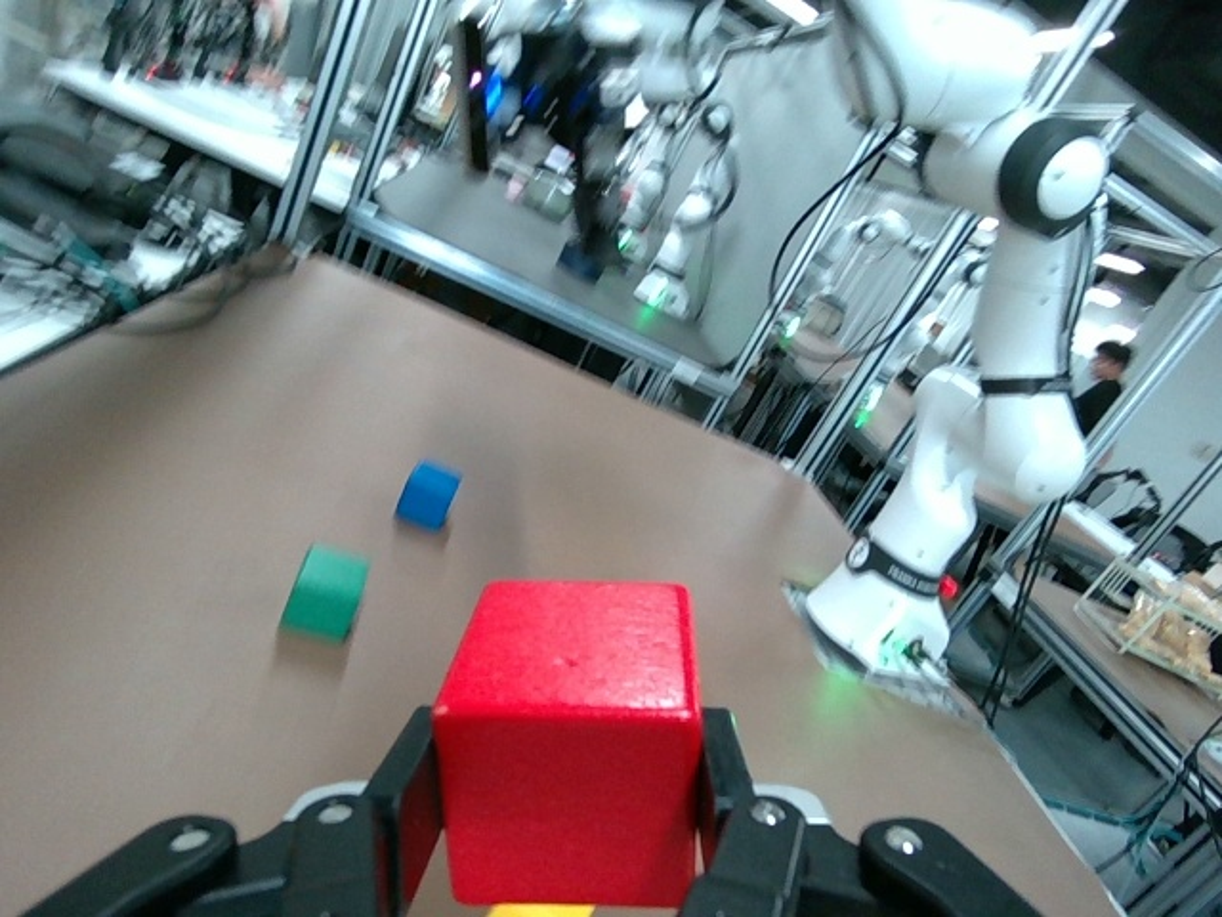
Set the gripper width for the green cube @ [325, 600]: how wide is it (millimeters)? Close to 50 mm.
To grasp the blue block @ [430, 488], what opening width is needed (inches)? 2.0 in wide.
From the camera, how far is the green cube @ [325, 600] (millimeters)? The depth is 580 mm.
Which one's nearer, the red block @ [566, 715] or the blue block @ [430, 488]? That's the red block.
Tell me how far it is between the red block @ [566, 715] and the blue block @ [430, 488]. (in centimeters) Approximately 67.6 cm.
